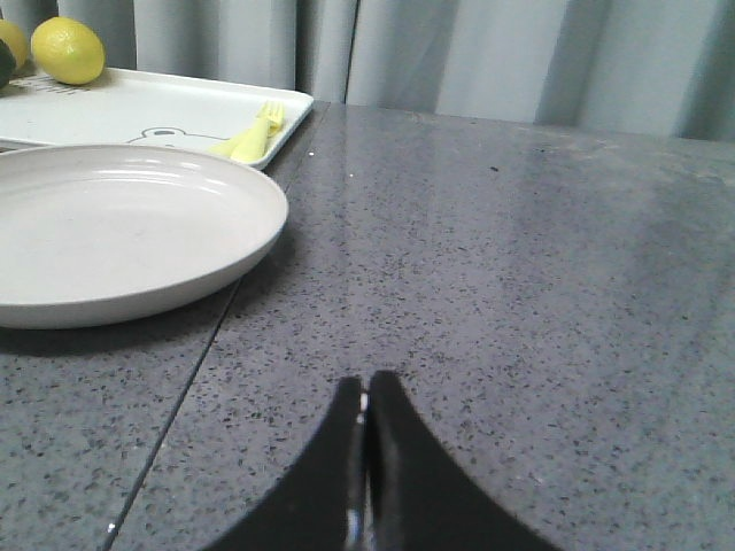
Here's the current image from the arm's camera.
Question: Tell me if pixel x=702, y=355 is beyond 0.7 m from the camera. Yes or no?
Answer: No

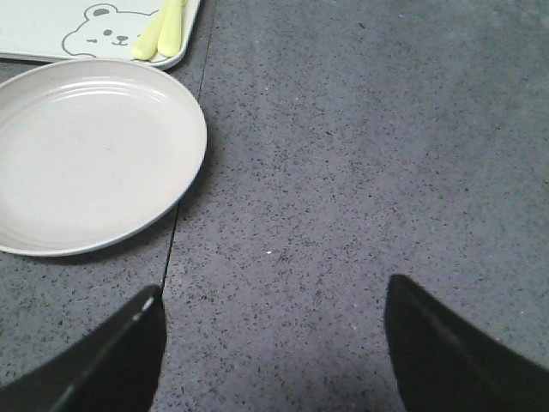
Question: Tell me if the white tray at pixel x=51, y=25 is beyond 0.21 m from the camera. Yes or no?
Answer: Yes

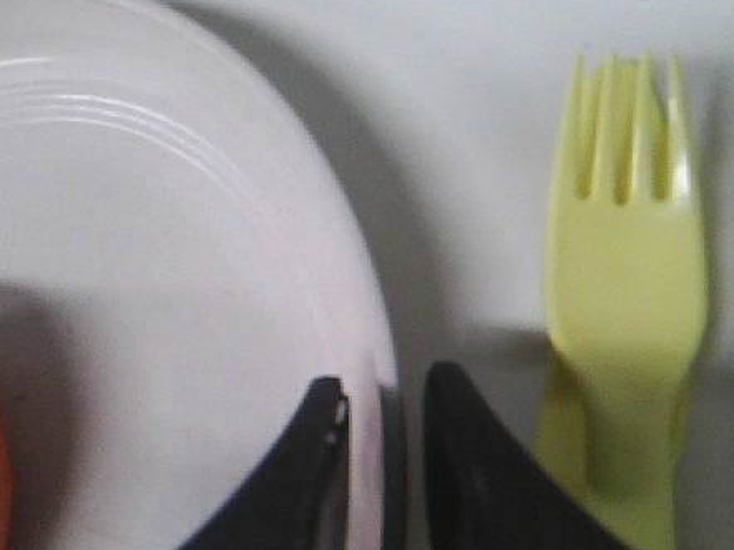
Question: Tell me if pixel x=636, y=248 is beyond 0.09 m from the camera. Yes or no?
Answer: Yes

